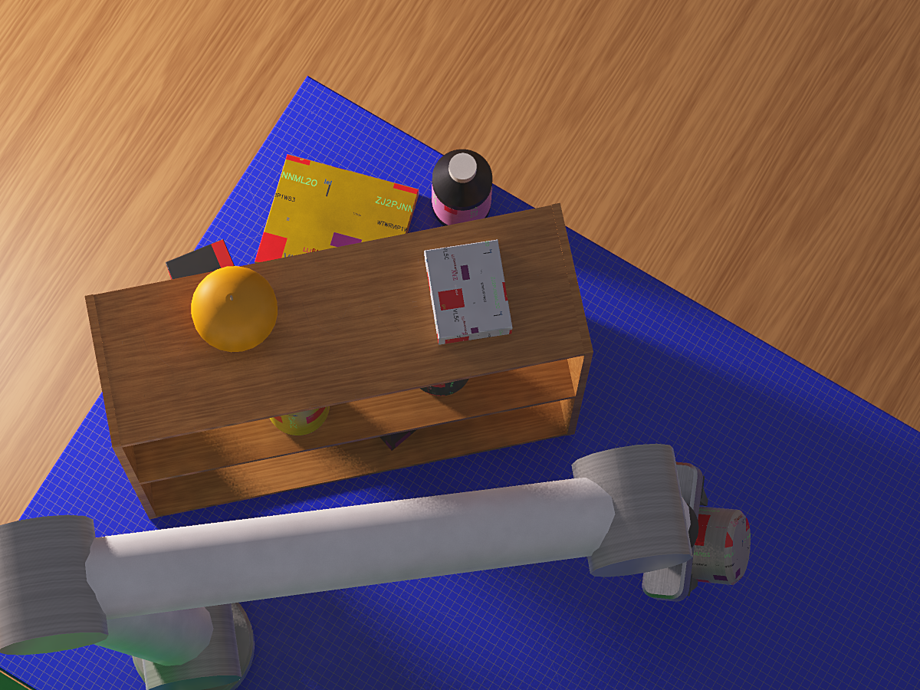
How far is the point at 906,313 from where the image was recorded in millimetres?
4126

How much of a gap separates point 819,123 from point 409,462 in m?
1.140

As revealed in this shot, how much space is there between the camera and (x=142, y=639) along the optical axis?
9.629 feet

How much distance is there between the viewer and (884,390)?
4.100 meters

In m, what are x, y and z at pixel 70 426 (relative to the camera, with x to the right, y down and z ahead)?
(-0.532, 0.112, 4.077)

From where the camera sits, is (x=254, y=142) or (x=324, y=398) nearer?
(x=324, y=398)

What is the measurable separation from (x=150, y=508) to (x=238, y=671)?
0.216 meters

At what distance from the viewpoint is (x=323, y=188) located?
11.023 ft

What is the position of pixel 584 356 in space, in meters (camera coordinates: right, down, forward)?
(0.123, 0.011, 2.946)

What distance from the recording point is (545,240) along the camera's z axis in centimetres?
296.4

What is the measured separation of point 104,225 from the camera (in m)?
4.145

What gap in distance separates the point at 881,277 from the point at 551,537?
1.405 meters

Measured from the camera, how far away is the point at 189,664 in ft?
10.199

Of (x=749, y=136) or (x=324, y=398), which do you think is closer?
(x=324, y=398)

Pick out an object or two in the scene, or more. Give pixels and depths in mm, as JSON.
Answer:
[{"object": "box", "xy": [332, 209], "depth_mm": 3354}]

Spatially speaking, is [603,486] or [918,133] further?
[918,133]

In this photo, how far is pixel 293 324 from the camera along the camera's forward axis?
2.941 m

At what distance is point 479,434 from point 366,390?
40.3 cm
